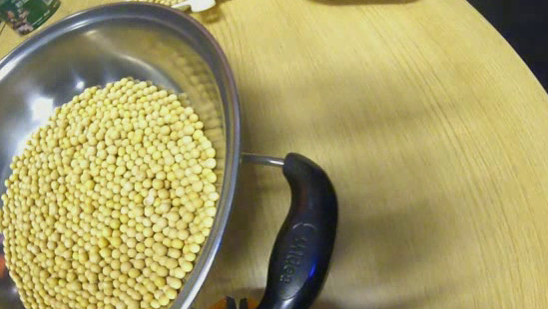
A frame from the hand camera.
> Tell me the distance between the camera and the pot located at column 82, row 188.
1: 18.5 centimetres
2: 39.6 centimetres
1
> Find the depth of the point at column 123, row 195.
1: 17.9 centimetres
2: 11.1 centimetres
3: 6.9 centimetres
1
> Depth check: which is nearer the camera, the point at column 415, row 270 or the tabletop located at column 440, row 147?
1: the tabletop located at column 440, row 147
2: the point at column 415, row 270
2
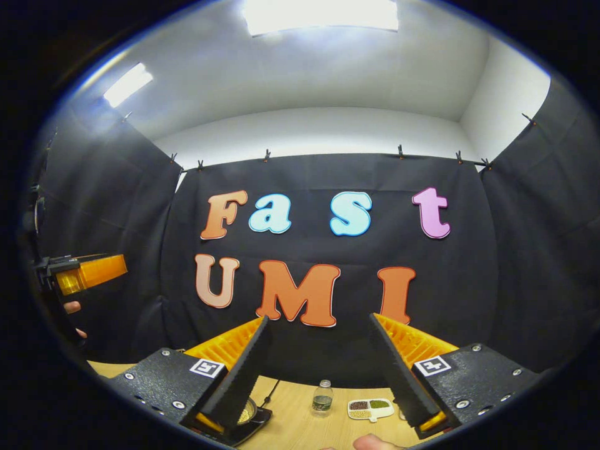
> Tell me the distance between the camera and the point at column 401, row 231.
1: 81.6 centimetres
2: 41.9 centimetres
1
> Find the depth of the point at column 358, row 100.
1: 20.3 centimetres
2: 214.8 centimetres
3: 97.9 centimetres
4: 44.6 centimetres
2
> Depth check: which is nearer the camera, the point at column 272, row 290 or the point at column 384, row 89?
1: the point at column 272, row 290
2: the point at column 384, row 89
1
